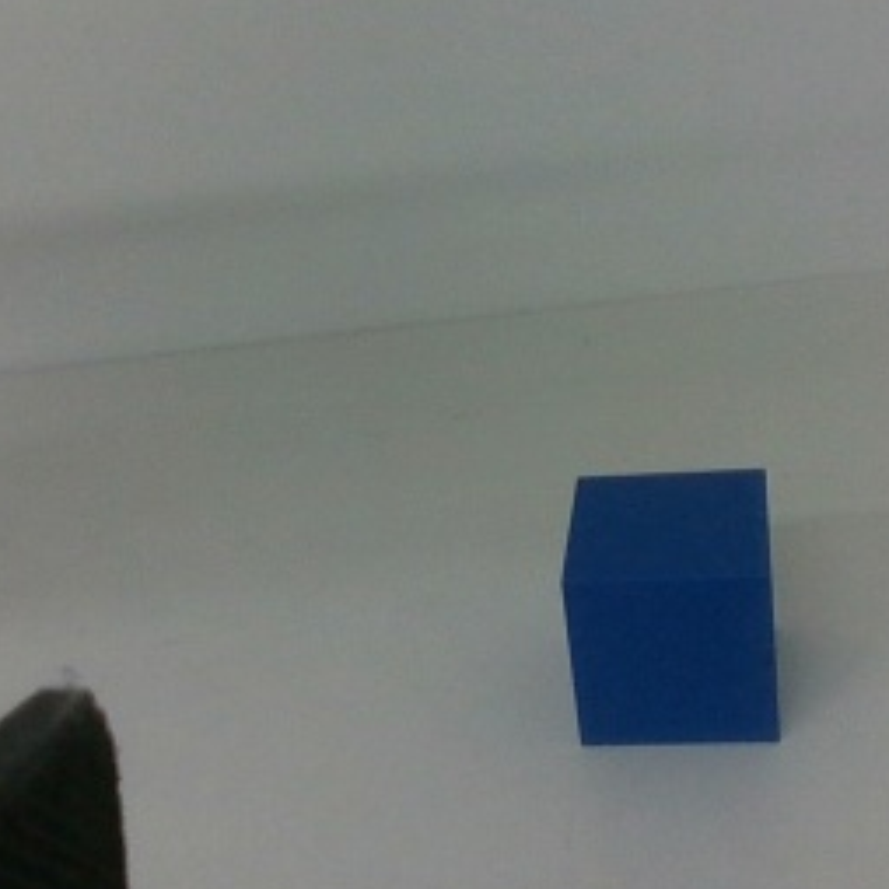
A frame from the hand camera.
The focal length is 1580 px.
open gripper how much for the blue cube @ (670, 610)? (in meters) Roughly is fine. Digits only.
0.05

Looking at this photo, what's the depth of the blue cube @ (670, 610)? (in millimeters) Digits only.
370

